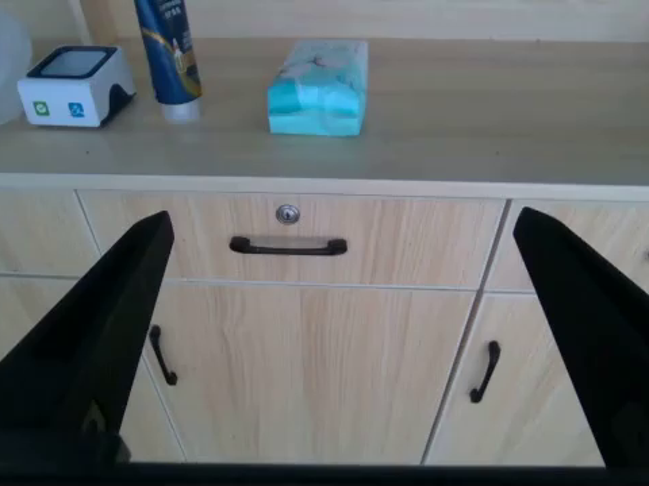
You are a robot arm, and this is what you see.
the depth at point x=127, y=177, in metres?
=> 0.359 m
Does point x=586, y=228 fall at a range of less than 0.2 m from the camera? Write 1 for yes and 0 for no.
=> 0
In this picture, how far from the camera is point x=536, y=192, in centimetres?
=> 36.6 cm
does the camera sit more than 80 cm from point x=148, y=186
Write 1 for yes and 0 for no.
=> 0
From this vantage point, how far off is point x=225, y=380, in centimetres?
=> 54.4 cm
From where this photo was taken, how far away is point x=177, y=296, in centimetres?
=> 43.3 cm
